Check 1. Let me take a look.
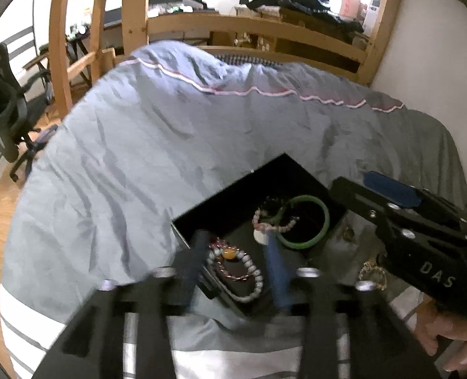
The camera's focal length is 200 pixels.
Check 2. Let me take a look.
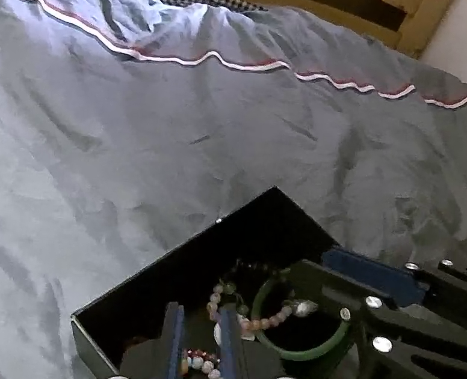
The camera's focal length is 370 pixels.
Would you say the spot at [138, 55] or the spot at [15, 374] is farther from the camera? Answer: the spot at [138, 55]
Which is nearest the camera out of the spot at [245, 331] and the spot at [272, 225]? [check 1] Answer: the spot at [245, 331]
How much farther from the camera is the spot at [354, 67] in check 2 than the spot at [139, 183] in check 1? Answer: 33.5cm
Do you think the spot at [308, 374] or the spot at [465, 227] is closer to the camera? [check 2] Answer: the spot at [308, 374]
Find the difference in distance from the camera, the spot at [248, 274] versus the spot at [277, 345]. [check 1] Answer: ~6.5cm
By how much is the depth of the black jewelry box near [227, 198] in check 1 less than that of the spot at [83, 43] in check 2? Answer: 16.0cm
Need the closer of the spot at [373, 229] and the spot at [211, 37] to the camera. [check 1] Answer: the spot at [373, 229]
